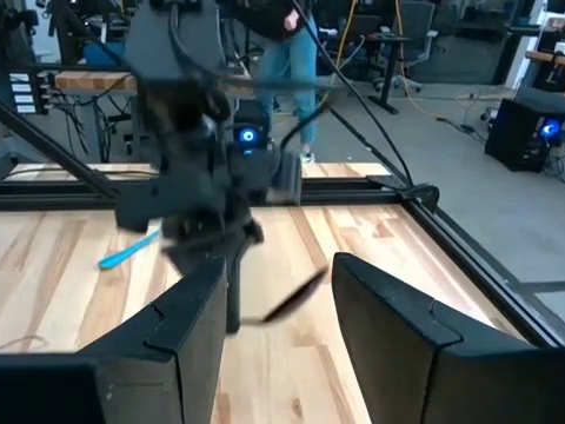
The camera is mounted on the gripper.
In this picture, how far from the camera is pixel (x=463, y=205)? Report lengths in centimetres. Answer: Approximately 274.4 centimetres.
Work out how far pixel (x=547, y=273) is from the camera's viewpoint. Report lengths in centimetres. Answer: It's about 212.0 centimetres away.
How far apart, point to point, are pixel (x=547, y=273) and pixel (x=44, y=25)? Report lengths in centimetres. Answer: Approximately 275.1 centimetres.
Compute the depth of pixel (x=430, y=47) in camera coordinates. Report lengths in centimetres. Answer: Around 514.4 centimetres.
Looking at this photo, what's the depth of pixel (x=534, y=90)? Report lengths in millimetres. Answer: 3710 millimetres or so.
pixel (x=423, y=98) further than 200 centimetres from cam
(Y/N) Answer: Y.
